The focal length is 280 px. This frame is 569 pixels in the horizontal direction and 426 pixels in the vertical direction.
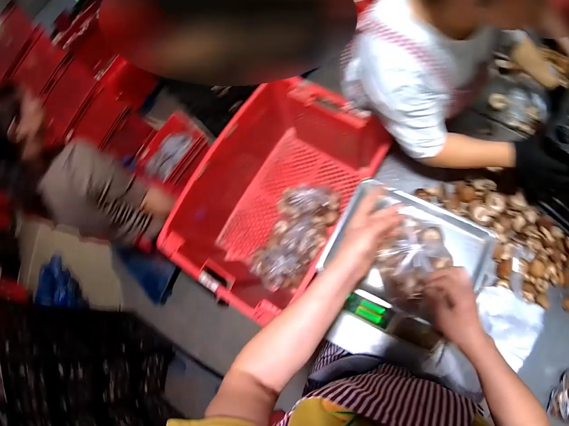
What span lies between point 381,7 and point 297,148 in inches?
27.92

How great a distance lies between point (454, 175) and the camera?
62.6cm

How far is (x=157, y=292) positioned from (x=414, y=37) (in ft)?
6.613

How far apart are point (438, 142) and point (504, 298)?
1.287 ft

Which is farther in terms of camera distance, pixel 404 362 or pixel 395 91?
pixel 404 362

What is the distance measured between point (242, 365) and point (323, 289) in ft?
0.542

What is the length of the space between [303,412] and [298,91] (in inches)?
30.33

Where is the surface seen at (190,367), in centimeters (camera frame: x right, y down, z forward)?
(-61.2, 91.0, 143.9)

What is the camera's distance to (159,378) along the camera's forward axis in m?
1.427

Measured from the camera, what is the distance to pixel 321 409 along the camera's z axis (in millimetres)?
249

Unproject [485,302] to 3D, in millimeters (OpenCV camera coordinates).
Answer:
(431, 199, 470)

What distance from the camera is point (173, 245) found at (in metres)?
0.735

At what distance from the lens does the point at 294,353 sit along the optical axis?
0.367m

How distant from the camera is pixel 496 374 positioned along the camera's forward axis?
26.9 centimetres

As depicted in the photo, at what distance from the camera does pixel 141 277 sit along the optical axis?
6.100 ft

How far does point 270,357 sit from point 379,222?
0.883 ft

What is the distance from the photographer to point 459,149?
18.57 inches

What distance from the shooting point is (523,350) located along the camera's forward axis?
0.428 m

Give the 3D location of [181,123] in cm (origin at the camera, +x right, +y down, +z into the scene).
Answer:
(-73.1, -60.8, 176.8)
